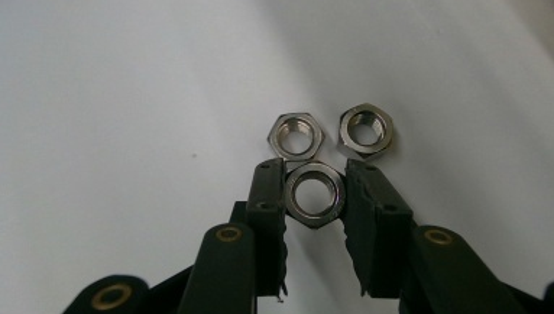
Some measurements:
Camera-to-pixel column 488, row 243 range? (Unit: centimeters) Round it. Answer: 12
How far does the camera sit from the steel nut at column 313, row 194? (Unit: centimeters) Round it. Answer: 11
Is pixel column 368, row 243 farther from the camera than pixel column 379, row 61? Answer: no
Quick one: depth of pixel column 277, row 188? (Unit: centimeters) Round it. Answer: 8
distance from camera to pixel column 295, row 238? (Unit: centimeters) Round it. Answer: 13
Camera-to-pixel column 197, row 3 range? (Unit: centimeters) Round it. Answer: 16
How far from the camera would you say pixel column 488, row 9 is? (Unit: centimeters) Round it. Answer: 15
